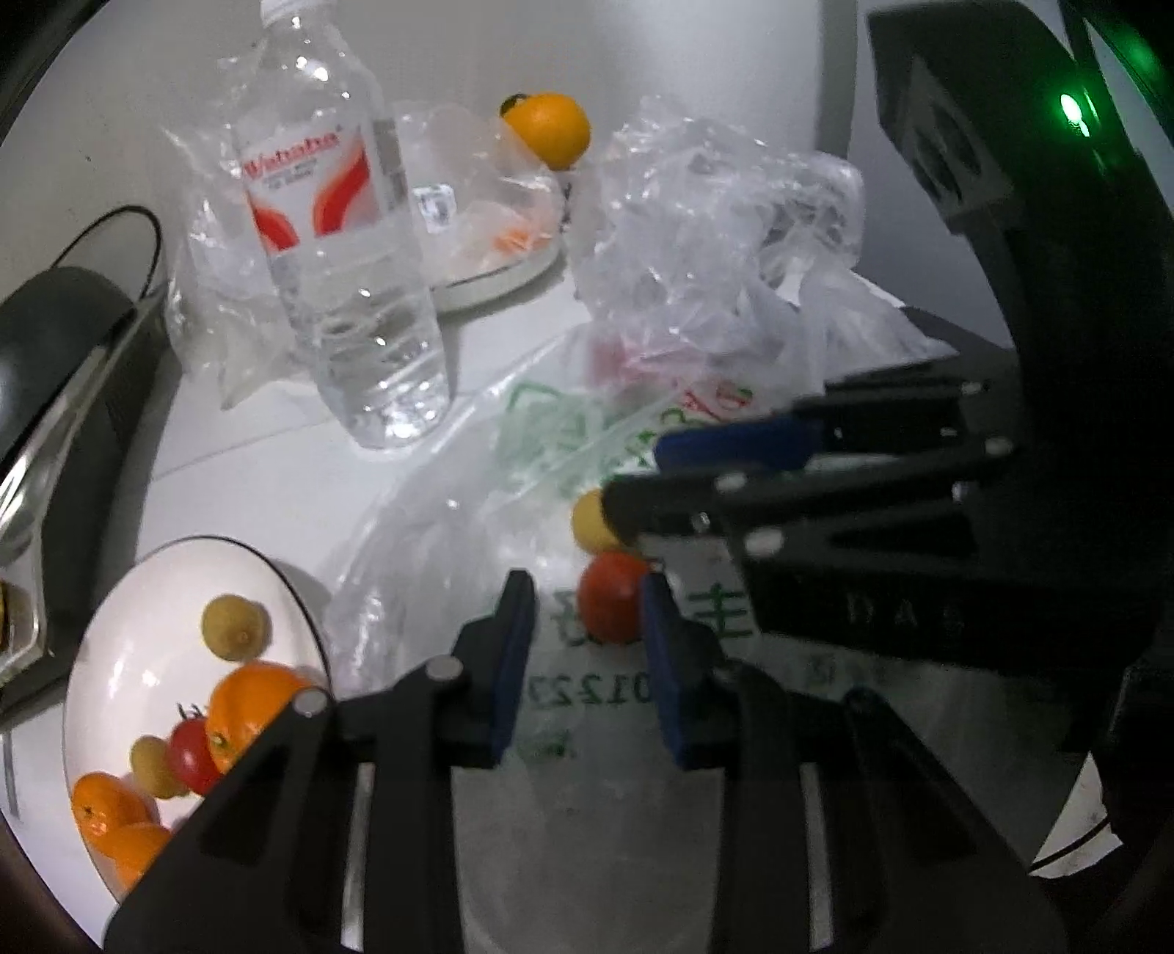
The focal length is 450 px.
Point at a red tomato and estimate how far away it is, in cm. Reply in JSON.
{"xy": [609, 588], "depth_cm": 13.3}
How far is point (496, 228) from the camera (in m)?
0.26
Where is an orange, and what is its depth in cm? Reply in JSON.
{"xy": [246, 700], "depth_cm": 8.3}
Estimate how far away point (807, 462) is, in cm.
12.7
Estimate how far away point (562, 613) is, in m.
0.15
